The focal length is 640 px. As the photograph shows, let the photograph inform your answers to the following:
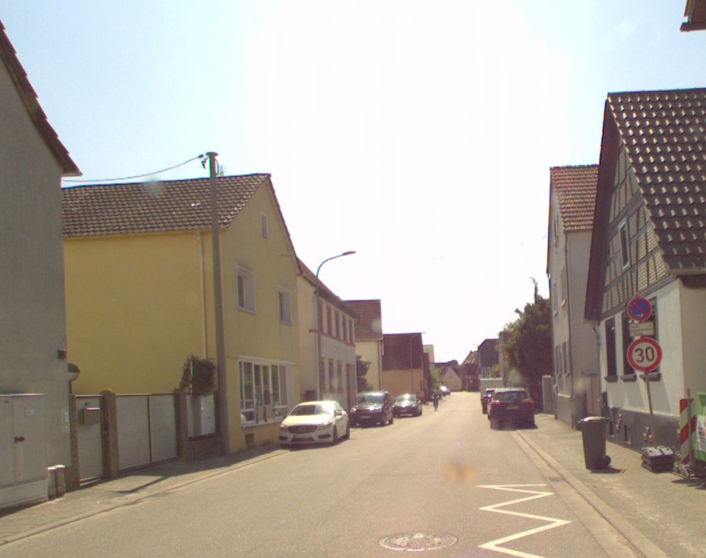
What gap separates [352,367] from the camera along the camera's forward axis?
39.3 meters

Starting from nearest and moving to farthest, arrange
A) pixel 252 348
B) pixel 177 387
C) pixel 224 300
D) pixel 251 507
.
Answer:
pixel 251 507, pixel 177 387, pixel 224 300, pixel 252 348

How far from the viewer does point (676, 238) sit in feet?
33.8

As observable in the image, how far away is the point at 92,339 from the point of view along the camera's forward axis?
20407 mm

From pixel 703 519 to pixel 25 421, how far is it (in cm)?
1001

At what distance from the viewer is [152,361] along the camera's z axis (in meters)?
19.9

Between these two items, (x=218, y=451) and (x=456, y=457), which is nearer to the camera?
(x=456, y=457)

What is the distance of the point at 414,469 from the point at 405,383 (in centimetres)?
6642

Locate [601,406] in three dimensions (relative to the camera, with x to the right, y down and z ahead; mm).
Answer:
(6776, 3350, 16168)

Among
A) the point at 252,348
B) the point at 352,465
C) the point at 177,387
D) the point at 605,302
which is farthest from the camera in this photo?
the point at 252,348

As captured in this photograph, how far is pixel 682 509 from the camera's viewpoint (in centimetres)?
667

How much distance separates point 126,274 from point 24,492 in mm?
10668

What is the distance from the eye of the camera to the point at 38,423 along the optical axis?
36.1ft

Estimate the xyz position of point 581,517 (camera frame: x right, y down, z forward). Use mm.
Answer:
(2687, 2731, 6844)

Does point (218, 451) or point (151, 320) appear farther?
point (151, 320)

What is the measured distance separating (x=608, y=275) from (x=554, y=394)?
43.5 feet

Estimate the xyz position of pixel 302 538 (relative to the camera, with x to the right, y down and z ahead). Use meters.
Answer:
(-0.52, 2.72, 6.57)

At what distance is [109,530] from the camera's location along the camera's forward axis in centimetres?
816

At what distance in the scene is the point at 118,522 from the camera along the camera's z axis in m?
8.75

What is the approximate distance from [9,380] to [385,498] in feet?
21.3

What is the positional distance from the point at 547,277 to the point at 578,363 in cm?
859

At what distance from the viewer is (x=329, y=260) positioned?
84.0 feet

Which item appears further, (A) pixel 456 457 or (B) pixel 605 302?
(B) pixel 605 302
